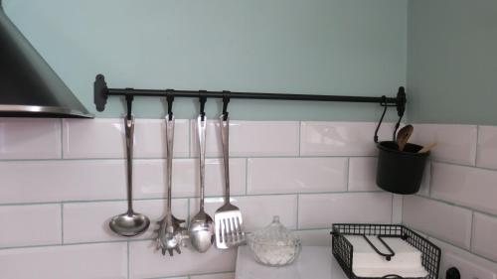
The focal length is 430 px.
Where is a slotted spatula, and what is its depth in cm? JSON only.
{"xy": [228, 209], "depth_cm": 110.4}
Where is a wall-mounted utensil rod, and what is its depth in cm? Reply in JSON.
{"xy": [241, 95], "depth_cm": 109.2}
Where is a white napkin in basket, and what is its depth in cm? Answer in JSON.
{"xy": [380, 263], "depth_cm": 95.4}
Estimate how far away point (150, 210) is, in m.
1.080
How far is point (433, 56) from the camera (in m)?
1.115
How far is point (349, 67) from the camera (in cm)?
119.0
